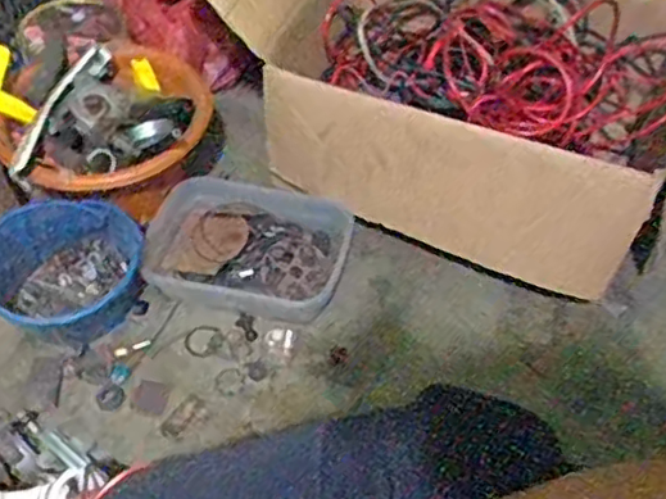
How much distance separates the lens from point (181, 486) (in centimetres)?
80.2

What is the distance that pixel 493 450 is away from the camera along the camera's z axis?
827mm

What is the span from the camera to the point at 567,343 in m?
0.925

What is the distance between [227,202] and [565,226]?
43.4 centimetres

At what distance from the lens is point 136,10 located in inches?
43.98

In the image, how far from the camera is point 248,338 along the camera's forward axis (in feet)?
2.951

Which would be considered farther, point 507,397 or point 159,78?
point 159,78

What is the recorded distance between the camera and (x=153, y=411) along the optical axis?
84.3 centimetres

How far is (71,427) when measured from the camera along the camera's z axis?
832mm

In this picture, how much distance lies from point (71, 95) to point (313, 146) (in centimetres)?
30.6

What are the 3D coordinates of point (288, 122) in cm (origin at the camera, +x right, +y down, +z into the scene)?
(-5.6, -15.8, 92.2)

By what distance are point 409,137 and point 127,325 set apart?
1.342 feet

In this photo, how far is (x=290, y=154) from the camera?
95.9 cm

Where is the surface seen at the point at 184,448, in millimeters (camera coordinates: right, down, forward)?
(-166, 222, 823)

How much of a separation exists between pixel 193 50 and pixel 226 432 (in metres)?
0.571

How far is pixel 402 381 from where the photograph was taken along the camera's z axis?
87.1 cm

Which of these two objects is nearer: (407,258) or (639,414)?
(639,414)

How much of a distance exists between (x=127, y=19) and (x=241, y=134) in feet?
0.784

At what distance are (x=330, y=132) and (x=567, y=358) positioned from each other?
15.99 inches

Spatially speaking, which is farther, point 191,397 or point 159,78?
point 159,78

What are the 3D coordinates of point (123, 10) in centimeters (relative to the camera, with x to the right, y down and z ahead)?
(-31.5, -36.0, 111.9)
